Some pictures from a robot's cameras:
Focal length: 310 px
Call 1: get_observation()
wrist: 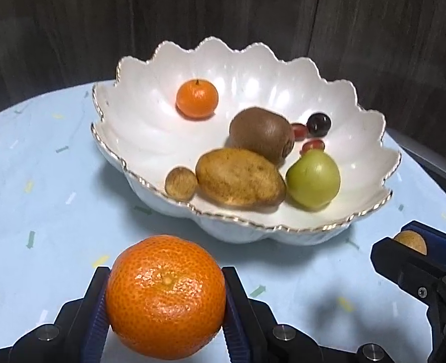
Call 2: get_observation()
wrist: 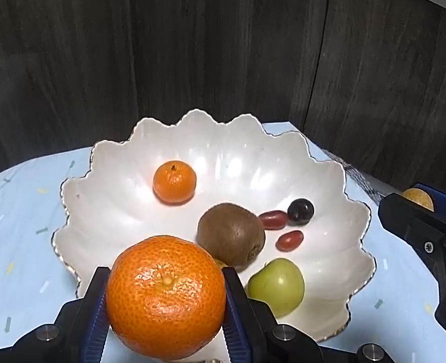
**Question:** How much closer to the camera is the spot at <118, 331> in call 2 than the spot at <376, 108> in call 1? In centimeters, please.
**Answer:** 40.8

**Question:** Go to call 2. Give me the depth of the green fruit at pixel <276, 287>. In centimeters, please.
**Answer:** 22.6

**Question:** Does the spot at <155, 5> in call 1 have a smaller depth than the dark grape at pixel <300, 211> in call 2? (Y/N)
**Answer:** N.

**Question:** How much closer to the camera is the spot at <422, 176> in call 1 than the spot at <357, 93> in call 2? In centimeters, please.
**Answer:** 9.7

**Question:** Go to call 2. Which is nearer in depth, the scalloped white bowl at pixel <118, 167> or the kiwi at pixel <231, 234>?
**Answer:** kiwi

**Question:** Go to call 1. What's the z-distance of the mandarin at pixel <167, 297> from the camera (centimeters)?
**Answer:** 8.7

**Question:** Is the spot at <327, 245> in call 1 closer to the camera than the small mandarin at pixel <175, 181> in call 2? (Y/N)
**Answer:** Y.

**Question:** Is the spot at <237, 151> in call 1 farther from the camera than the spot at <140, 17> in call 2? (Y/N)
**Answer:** N.

